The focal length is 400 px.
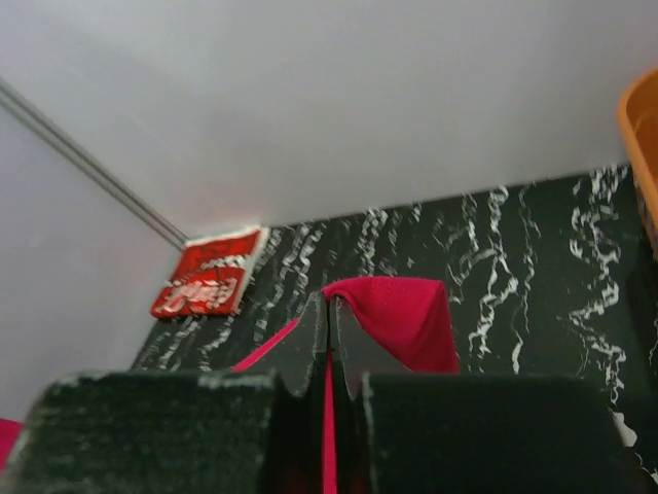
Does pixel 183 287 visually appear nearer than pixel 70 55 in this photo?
No

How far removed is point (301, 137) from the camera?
0.656 meters

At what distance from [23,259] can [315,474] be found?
0.895 m

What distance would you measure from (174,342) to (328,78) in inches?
23.27

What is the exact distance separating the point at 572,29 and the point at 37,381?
3.279 ft

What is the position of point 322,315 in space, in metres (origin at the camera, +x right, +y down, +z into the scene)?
(-0.003, 0.019, 0.121)

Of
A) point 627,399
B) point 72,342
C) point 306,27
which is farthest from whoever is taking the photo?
point 72,342

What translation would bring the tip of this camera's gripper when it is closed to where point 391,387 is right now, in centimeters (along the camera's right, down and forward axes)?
(0.7, -0.8, -11.6)

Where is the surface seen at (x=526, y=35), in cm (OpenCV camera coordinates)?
(21.8, -24.2, 44.7)

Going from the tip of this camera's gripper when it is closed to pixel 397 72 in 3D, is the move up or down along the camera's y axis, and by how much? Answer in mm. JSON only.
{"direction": "up", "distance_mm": 252}

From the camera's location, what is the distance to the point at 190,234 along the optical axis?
100.6cm

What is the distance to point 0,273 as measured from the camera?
2.358ft

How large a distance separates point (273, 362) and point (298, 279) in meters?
0.657

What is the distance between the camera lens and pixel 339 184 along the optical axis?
726mm

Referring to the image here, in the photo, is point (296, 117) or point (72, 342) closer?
point (296, 117)

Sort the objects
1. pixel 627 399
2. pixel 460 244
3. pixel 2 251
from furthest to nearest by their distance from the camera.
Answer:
1. pixel 2 251
2. pixel 460 244
3. pixel 627 399

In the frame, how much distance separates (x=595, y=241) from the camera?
49.8cm

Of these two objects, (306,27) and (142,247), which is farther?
(142,247)

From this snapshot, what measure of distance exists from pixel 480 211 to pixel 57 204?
0.806 m

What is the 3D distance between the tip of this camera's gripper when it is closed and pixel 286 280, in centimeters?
61.5

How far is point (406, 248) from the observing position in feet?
2.142

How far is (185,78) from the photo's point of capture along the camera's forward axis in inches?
24.23

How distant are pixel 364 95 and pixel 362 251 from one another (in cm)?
25.8

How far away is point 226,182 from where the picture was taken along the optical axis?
79.9 centimetres

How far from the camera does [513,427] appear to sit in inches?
1.23

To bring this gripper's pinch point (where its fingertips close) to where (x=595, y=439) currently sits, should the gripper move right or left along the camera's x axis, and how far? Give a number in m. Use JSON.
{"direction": "right", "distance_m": 0.022}

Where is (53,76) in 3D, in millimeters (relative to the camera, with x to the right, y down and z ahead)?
(-479, -300, 683)
